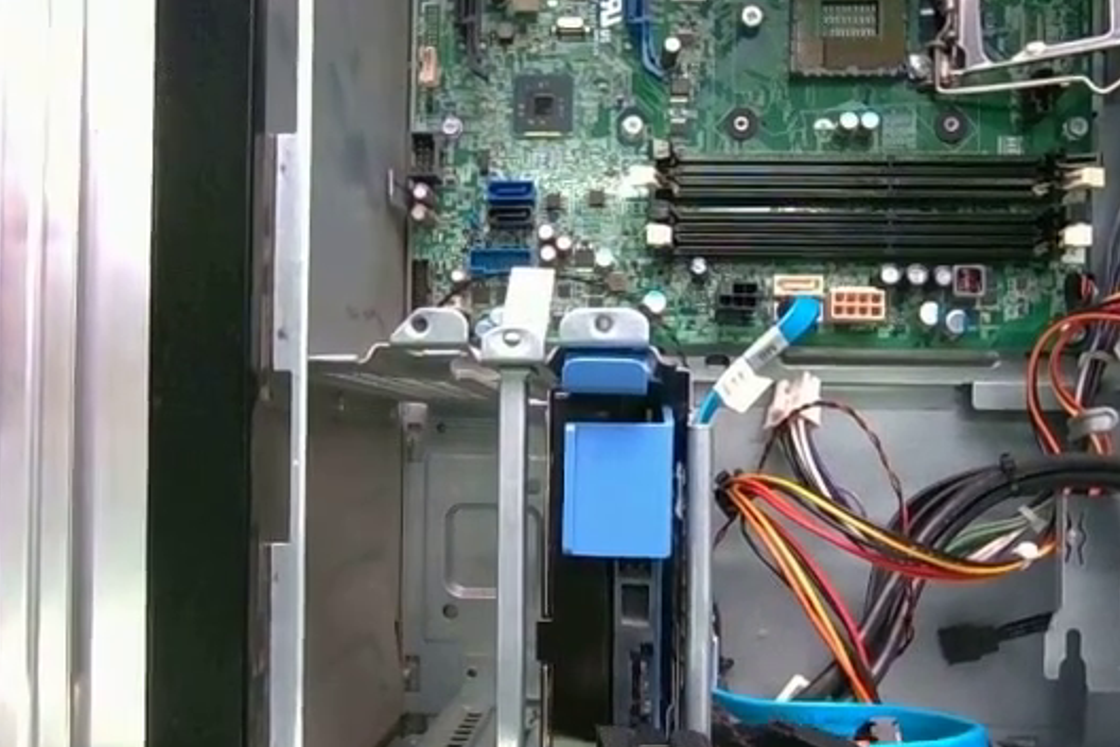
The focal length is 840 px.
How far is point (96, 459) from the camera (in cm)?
33.1
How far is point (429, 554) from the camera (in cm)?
32.0
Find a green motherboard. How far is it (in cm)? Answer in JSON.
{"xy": [690, 139], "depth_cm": 30.2}
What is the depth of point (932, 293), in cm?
29.7
